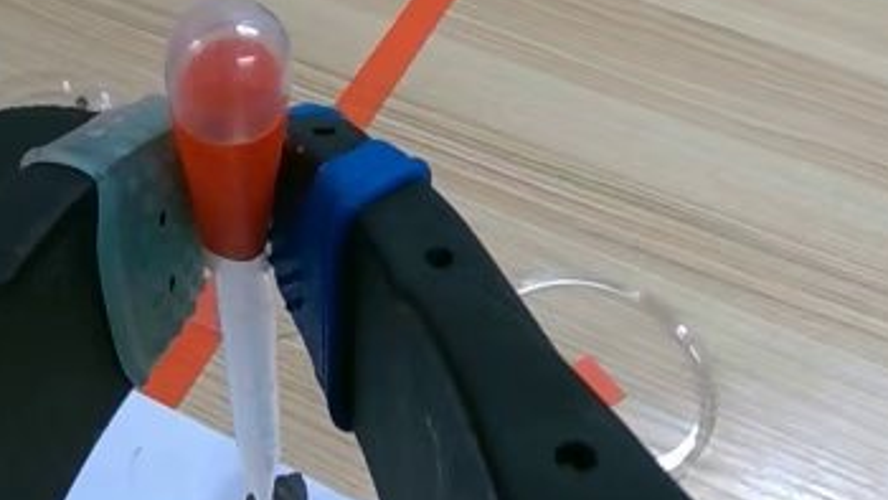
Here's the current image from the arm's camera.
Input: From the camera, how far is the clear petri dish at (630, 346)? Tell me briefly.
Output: Roughly 15.0 in.
